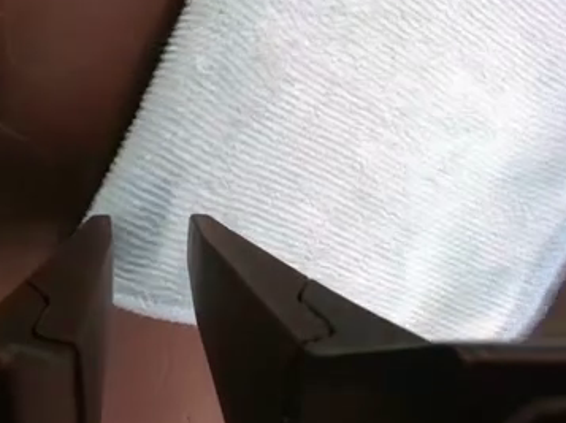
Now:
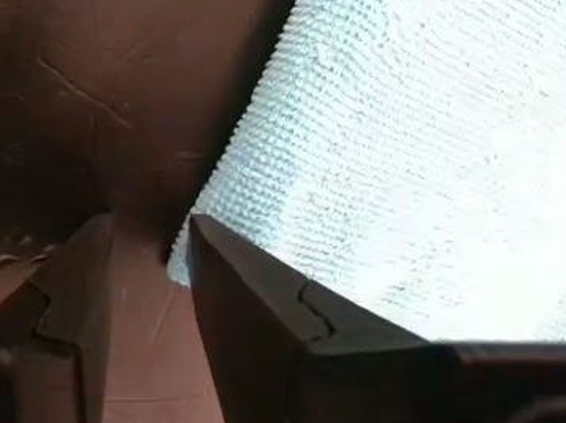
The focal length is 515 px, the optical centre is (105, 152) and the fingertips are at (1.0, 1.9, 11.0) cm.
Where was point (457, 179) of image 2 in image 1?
[329, 185]
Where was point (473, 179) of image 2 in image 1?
[343, 185]
